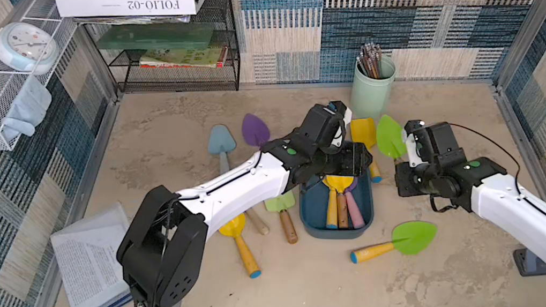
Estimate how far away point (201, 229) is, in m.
0.486
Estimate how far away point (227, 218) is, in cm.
55.0
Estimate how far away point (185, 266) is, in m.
0.485
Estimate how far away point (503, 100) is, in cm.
125.0
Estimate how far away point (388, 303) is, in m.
0.836
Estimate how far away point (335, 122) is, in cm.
69.9
